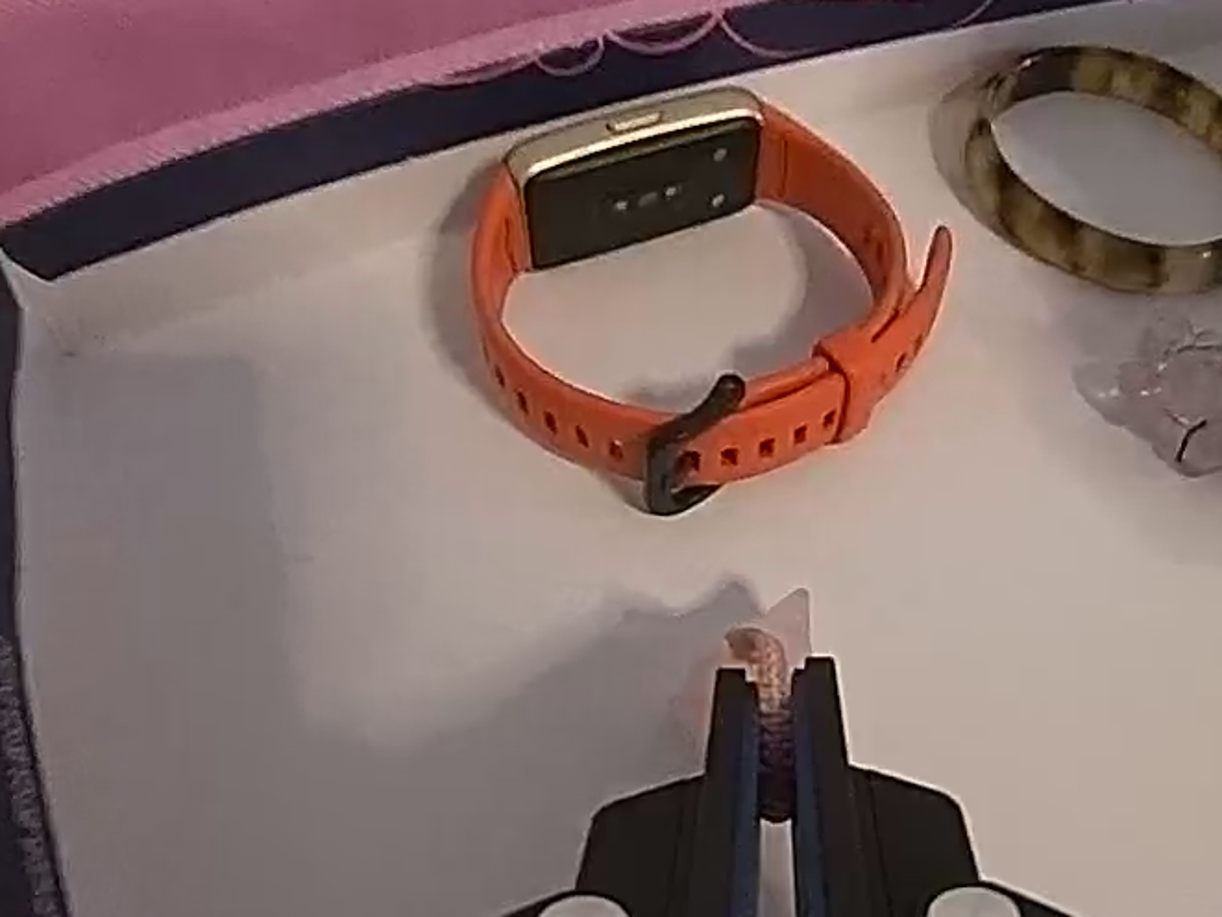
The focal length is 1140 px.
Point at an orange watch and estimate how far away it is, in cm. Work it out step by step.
Location: (614, 180)
Endpoints: (499, 169), (872, 417)
Size in pixels = √((872 - 499)² + (417 - 169)²) = 448 px
True size ≈ 6.7 cm
Depth = focal length × true size / size in pixels = 1140 × 6.7 / 448 = 17.0 cm
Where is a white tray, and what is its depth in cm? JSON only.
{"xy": [346, 655], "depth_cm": 14.3}
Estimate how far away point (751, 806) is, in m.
0.096
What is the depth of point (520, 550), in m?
0.154
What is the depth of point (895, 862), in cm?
8.8
